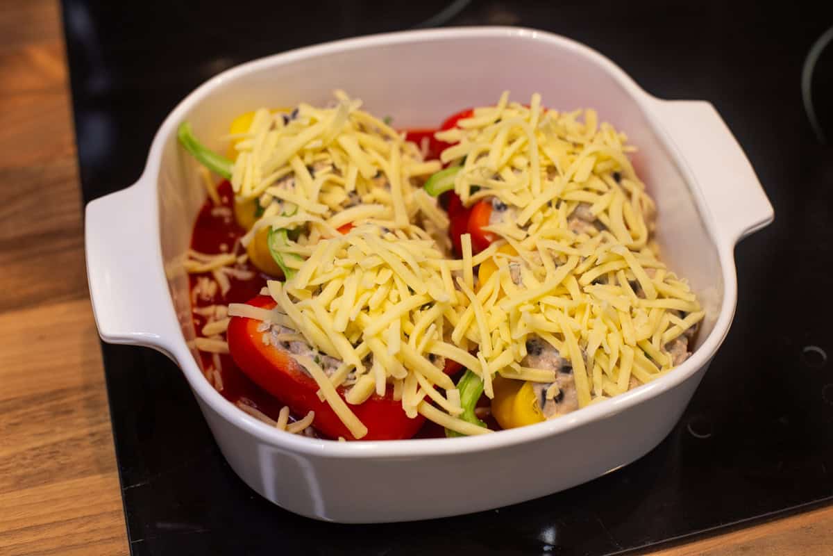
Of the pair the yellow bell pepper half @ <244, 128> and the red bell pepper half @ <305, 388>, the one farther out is the yellow bell pepper half.
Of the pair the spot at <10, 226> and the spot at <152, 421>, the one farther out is the spot at <10, 226>.
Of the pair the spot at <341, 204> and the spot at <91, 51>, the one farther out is the spot at <91, 51>.
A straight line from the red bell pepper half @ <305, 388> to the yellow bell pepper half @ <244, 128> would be fifteen centimetres long.
